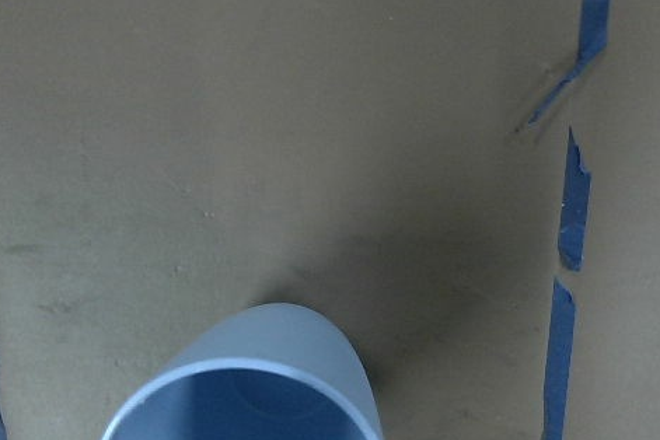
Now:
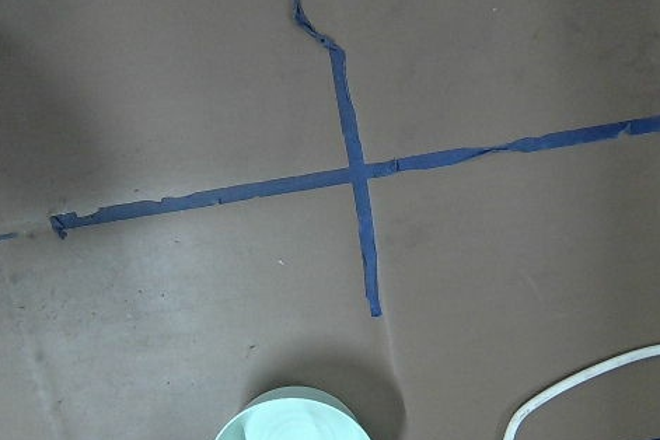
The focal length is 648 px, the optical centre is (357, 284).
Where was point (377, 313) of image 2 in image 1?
out of view
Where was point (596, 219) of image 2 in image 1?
out of view
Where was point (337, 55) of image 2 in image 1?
out of view
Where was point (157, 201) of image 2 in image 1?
out of view
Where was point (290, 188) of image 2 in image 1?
out of view
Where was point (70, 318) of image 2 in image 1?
out of view
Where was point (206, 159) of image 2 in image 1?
out of view
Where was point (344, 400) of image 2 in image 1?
out of view
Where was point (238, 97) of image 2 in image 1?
out of view
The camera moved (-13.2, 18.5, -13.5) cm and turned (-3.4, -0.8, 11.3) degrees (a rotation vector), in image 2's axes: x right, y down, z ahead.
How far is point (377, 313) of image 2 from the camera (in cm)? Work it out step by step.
Same point in image 1: out of view, so can't triangulate
Depth ≈ 45.7 cm
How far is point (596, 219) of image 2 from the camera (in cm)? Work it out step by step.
Same point in image 1: out of view, so can't triangulate
Depth ≈ 44.2 cm
